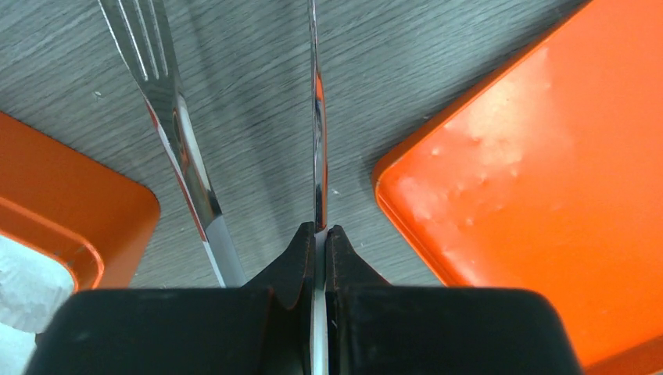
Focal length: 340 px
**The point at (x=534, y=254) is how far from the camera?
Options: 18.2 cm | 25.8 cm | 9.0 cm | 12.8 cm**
18.2 cm

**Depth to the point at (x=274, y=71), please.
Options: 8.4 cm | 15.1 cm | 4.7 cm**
15.1 cm

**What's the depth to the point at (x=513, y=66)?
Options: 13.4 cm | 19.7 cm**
13.4 cm

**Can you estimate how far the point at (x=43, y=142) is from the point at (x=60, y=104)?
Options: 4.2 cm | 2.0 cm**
2.0 cm

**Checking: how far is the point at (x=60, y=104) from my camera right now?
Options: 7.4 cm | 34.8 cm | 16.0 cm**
16.0 cm

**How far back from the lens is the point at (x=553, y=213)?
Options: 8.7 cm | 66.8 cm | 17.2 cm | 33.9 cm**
17.2 cm

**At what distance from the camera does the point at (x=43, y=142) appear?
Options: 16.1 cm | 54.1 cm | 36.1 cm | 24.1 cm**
16.1 cm

